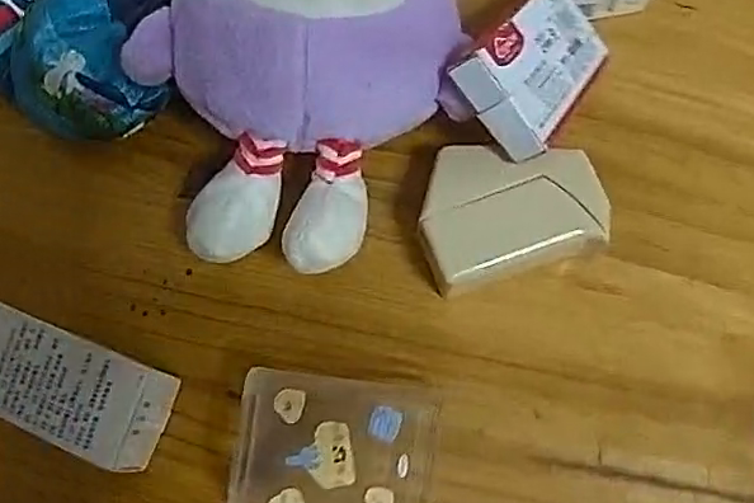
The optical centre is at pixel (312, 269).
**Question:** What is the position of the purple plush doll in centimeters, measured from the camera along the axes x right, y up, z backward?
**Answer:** (-0.8, 7.5, -21.9)

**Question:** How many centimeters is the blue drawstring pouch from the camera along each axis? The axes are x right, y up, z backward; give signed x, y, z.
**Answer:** (-8.4, 8.4, -25.2)

